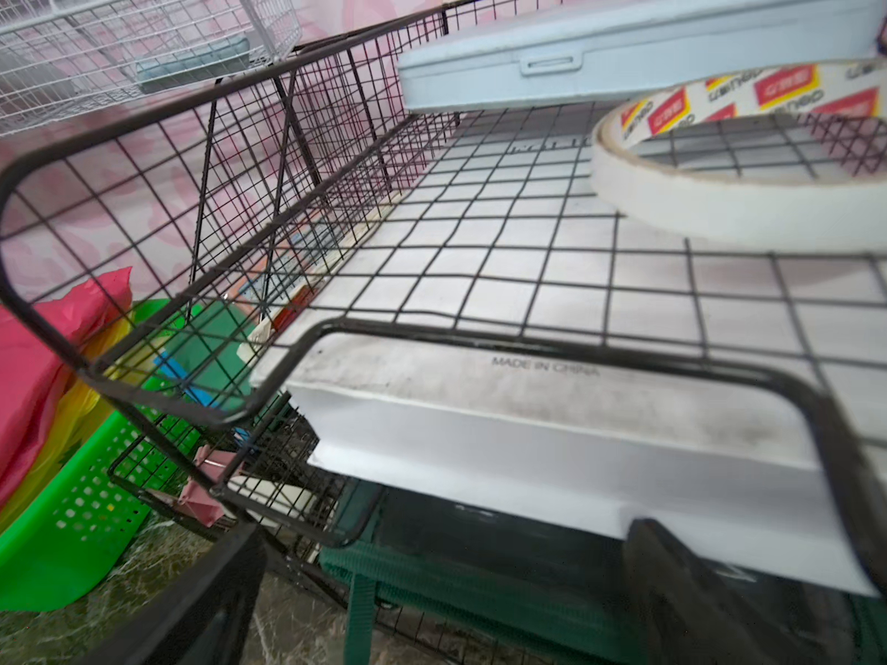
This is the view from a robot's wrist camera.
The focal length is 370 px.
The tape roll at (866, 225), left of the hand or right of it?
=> Pretty sure it's right.
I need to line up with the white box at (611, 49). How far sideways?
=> I'd say 7.1cm to the right.
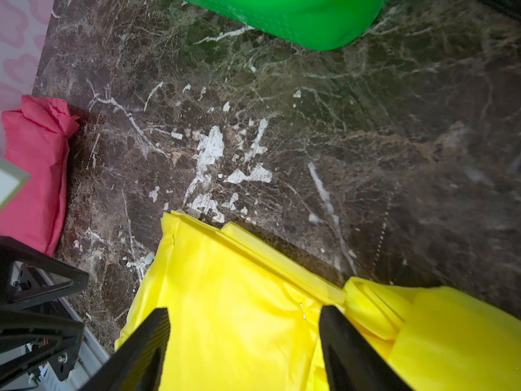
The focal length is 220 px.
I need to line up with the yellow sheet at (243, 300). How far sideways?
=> I'd say 0.2cm to the right.
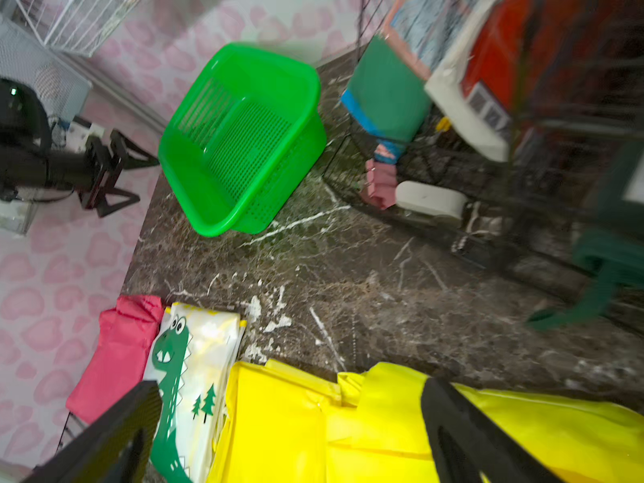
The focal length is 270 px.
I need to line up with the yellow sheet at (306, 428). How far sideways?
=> I'd say 2.2cm to the right.
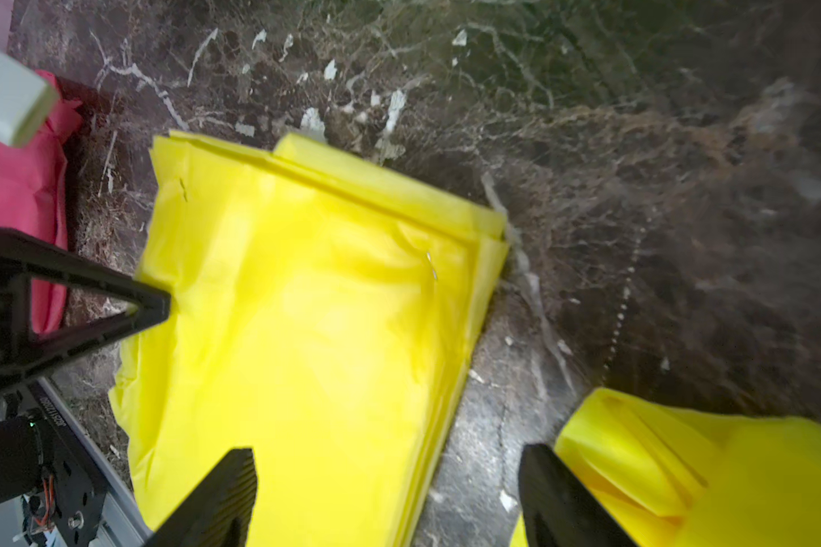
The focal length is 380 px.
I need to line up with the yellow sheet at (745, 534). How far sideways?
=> I'd say 9.4cm to the right.
